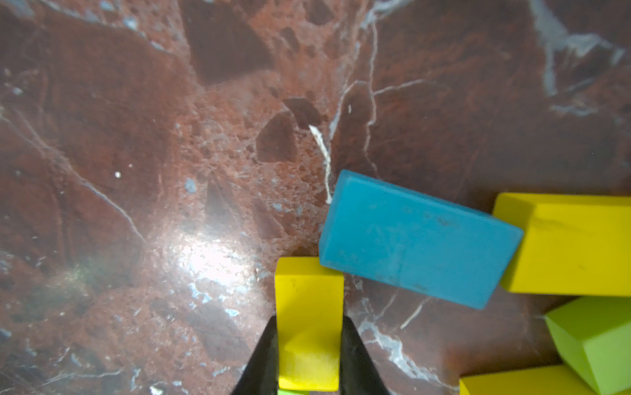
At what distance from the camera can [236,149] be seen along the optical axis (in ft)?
0.262

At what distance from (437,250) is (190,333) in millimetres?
108

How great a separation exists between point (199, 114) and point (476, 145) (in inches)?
3.84

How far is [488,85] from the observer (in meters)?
0.073

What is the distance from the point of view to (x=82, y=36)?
7.1cm

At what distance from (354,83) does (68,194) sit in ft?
0.371

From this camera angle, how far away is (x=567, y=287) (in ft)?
0.247

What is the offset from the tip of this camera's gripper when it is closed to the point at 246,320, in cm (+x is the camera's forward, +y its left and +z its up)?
(0.3, 2.8, 0.1)

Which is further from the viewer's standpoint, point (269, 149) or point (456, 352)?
point (456, 352)

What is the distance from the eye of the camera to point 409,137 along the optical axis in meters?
0.078

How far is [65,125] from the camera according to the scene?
0.257ft

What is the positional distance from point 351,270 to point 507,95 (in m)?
0.076

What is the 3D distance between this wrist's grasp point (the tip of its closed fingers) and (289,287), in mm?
28

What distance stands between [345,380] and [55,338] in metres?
0.133

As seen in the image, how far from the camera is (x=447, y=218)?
7.0cm

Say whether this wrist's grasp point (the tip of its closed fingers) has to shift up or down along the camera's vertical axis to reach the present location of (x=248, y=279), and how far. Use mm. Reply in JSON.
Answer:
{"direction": "up", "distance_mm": 19}

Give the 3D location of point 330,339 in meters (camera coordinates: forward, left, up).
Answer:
(0.083, -0.008, -0.049)

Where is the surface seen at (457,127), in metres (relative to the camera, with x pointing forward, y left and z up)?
(0.077, -0.052, 0.023)

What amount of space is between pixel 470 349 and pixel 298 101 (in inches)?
4.90

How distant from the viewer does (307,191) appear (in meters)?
0.083

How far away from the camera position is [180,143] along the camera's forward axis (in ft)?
0.261

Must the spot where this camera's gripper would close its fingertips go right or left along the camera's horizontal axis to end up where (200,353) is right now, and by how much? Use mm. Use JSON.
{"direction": "left", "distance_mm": 51}

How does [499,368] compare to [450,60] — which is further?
[499,368]

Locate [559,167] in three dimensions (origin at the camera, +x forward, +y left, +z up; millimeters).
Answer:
(80, -90, 10)

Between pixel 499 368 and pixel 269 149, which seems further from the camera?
pixel 499 368
